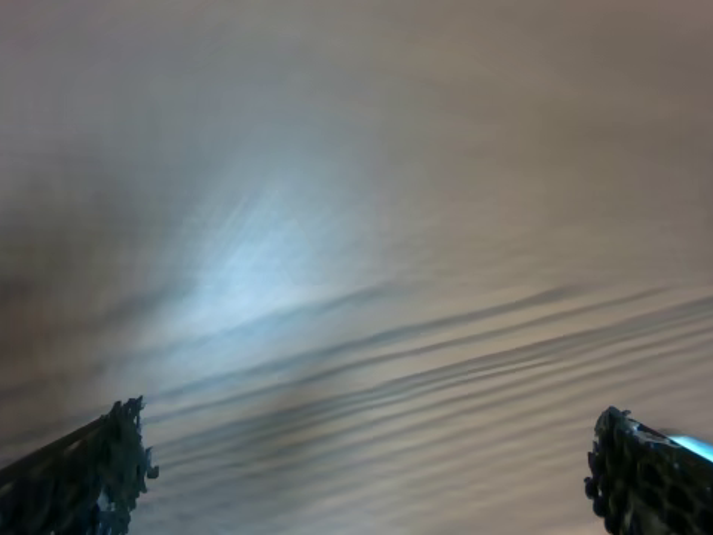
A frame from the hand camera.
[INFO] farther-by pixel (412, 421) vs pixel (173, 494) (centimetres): 3.8
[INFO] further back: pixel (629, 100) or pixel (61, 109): pixel (629, 100)
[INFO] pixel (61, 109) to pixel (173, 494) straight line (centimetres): 13.7
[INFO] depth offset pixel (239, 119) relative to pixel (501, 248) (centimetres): -4.4
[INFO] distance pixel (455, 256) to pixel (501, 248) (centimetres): 2.7
